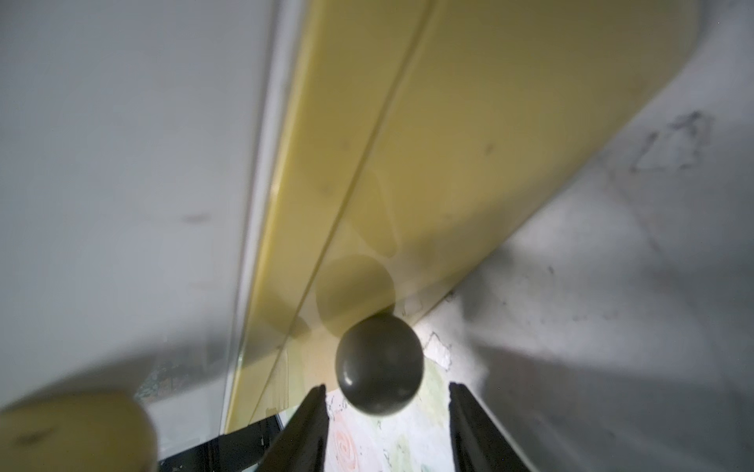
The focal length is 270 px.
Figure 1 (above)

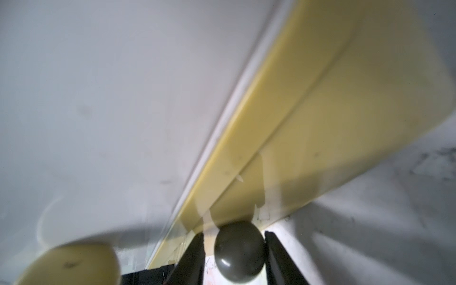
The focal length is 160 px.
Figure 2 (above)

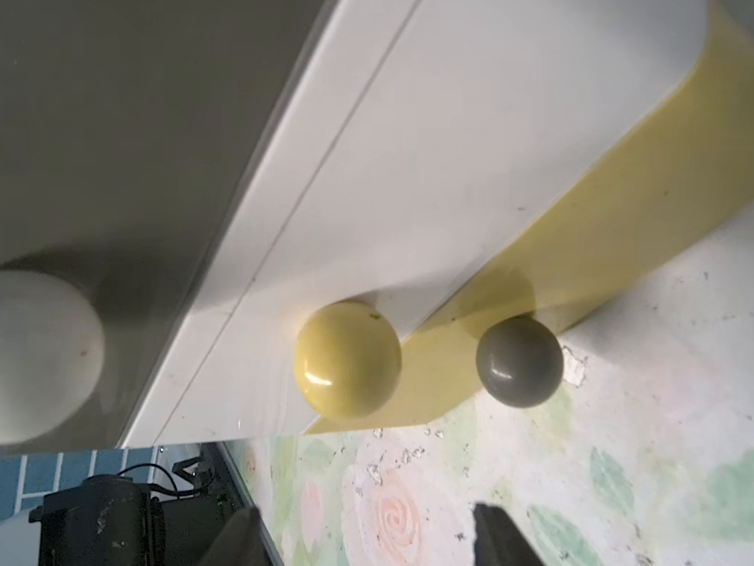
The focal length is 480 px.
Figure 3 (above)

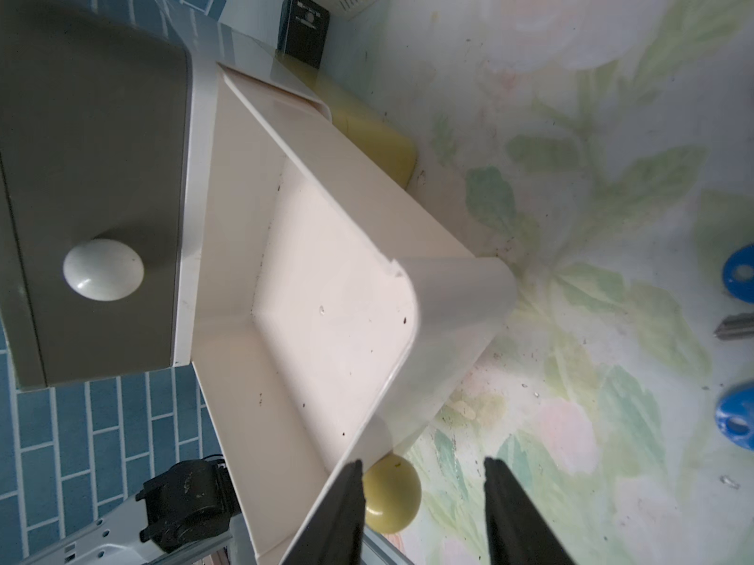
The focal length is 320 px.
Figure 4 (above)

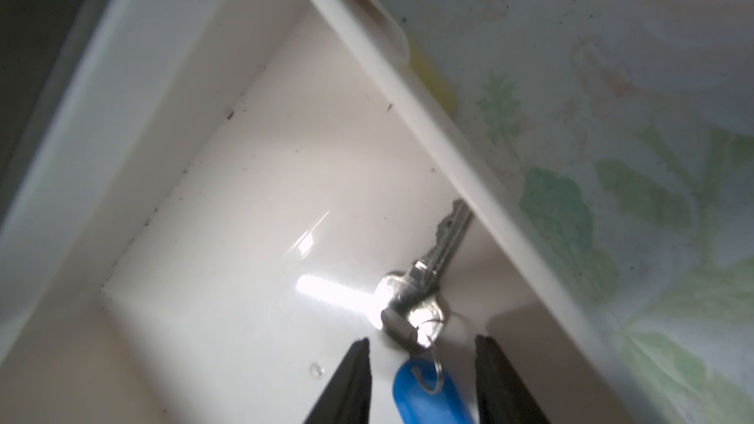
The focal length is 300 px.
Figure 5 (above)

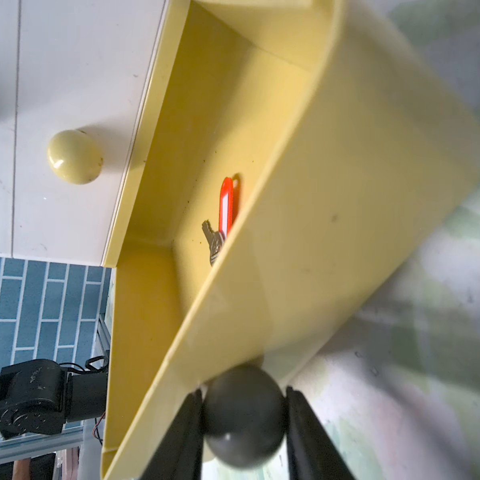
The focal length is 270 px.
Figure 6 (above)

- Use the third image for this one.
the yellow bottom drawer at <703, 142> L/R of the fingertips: Right
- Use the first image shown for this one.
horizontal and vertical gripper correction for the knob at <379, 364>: Left: 0.1cm / up: 2.4cm
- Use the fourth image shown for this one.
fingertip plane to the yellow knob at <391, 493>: 2.1cm
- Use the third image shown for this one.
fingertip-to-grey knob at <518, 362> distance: 8.3cm
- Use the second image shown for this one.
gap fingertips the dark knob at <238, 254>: 1.8cm
